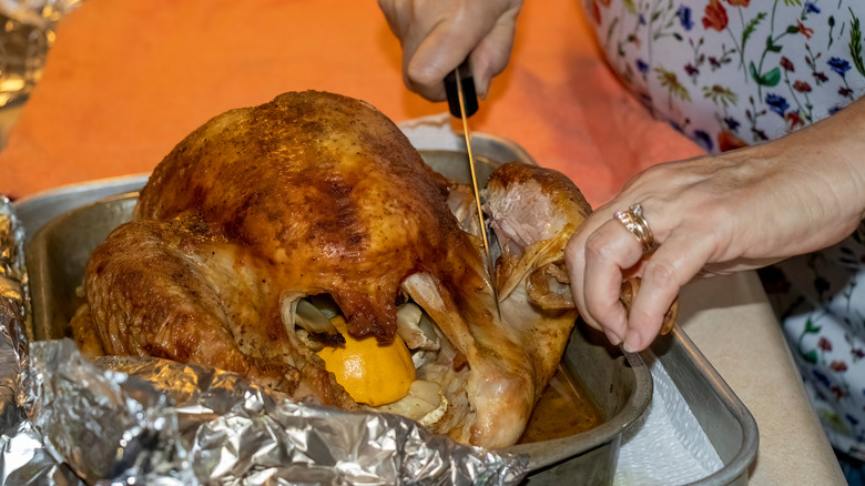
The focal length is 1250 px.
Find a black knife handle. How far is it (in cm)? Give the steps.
Position in the image: (466, 91)
Edges: (461, 115), (462, 61)
Span in the image = √((462 − 461)² + (115 − 61)²) = 54 px
True span ≈ 4.0 cm
Depth = focal length × true span / span in the image = 1250 × 4.0 / 54 = 92.6 cm
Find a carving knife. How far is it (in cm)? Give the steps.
Position in the image: (465, 110)
Edges: (458, 68), (500, 316)
Span in the image = √((500 − 458)² + (316 − 68)²) = 252 px
True span ≈ 18.6 cm
Depth = focal length × true span / span in the image = 1250 × 18.6 / 252 = 92.3 cm
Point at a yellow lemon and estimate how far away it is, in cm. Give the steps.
Position in the image: (369, 367)
Edges: (325, 346), (410, 385)
Span in the image = √((410 − 325)² + (385 − 346)²) = 94 px
True span ≈ 5.6 cm
Depth = focal length × true span / span in the image = 1250 × 5.6 / 94 = 74.5 cm
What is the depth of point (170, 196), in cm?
80.7
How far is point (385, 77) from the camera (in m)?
1.153
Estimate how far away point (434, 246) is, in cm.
76.1
